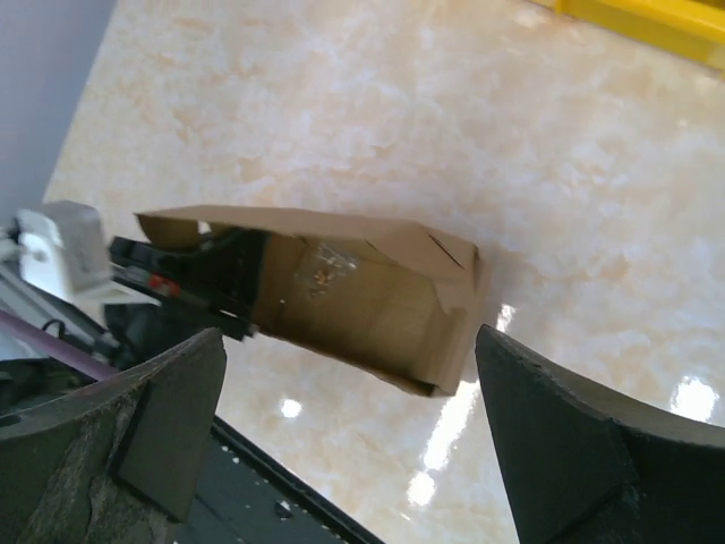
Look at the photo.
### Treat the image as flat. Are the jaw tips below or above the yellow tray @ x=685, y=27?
below

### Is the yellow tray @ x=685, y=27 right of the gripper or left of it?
right

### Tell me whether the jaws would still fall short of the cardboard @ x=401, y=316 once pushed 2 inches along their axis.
yes

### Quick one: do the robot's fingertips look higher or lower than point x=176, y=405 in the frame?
higher

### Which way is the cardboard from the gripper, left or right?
right

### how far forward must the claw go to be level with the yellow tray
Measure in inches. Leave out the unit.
8.1

